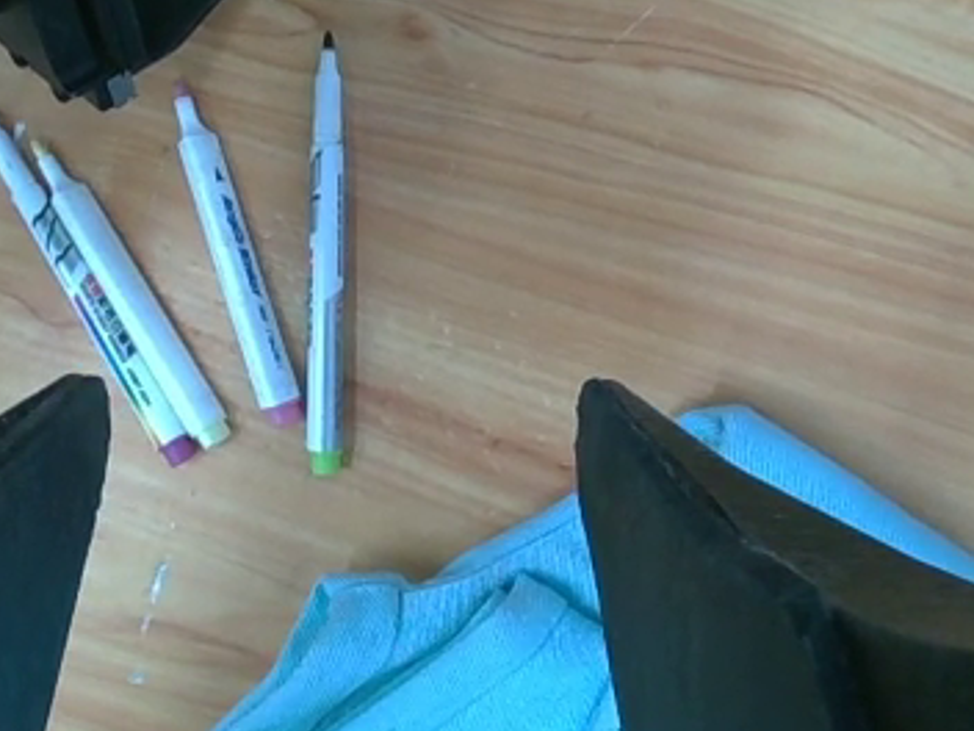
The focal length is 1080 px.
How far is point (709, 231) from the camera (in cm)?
31.8
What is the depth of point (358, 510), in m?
0.34
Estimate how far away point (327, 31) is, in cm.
33.1
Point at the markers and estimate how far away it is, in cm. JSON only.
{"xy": [233, 289], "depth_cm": 33.0}
